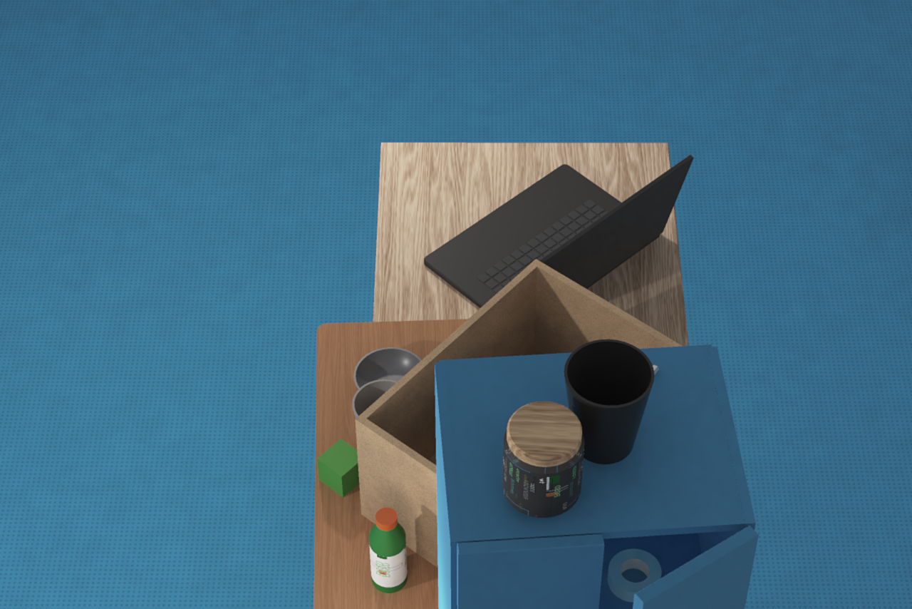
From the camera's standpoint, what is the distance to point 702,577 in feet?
6.287

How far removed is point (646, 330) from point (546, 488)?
3.023 ft

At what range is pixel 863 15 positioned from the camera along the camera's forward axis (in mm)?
5006

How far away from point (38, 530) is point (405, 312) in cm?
118.9

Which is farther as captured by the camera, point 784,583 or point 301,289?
point 301,289

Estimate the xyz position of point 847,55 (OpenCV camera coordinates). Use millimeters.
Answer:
(987, -628, 4900)

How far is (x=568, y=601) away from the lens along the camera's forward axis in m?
1.990

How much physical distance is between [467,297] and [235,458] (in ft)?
3.530

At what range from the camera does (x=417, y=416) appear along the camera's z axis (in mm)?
2808

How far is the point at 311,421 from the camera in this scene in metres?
4.104

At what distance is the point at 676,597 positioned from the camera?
6.265 ft

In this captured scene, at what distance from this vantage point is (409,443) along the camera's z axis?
2830 mm

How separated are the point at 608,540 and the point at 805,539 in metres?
1.772

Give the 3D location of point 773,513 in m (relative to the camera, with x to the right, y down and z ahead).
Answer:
(0.643, 0.422, 3.940)

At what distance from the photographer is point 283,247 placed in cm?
445.0

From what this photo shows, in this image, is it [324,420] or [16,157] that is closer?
[324,420]

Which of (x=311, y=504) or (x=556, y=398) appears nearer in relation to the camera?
(x=556, y=398)
